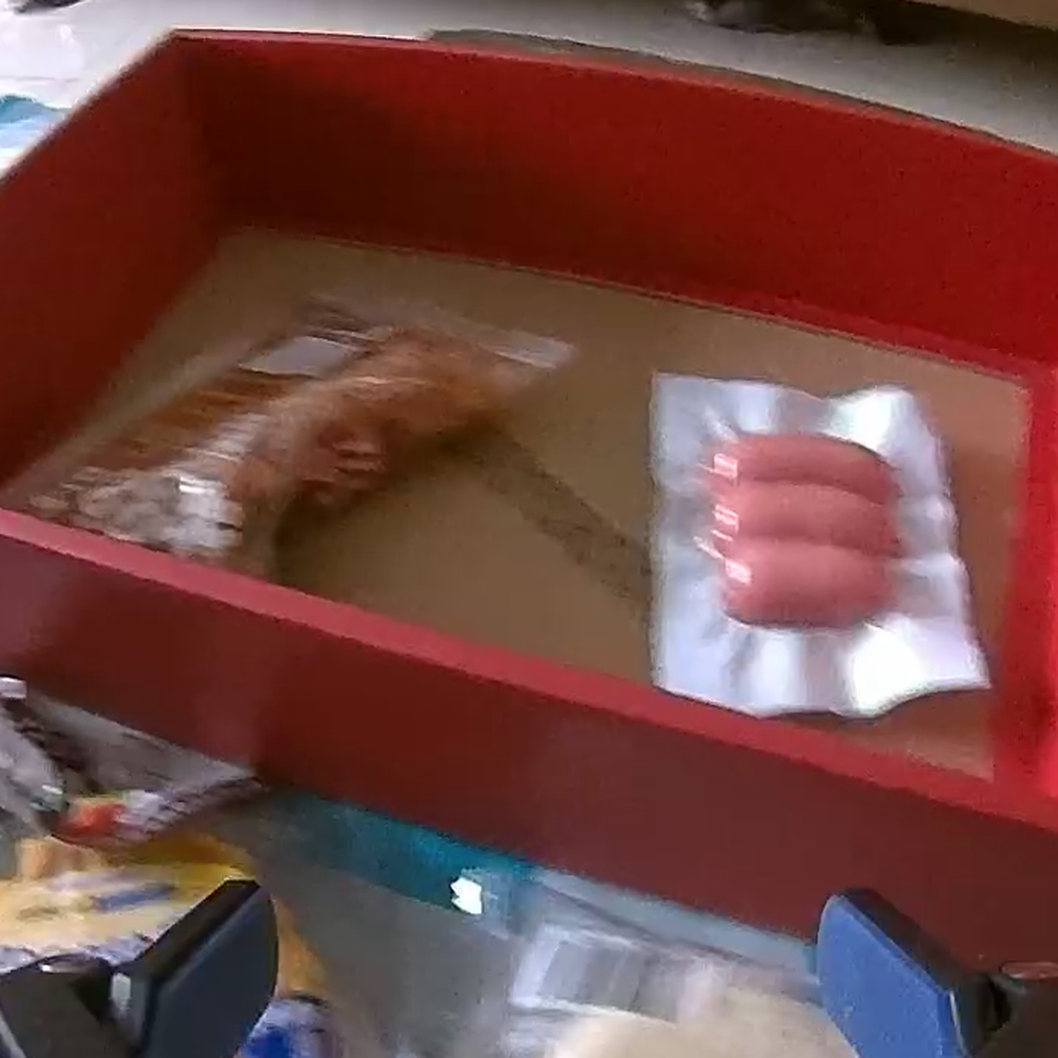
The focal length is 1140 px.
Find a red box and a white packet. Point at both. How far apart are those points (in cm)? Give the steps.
Red box: pixel (885, 227), depth ≈ 27.3 cm
White packet: pixel (911, 652), depth ≈ 22.7 cm
Difference in the image plane ≈ 11.1 cm
Depth difference = 27.3 − 22.7 = 4.6 cm
Total distance = √(difference in the image plane² + depth difference²) = √(11.1² + 4.6²) = 12.0 cm
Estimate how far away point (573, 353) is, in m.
0.30
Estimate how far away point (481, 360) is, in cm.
26.8
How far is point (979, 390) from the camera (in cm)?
28.6
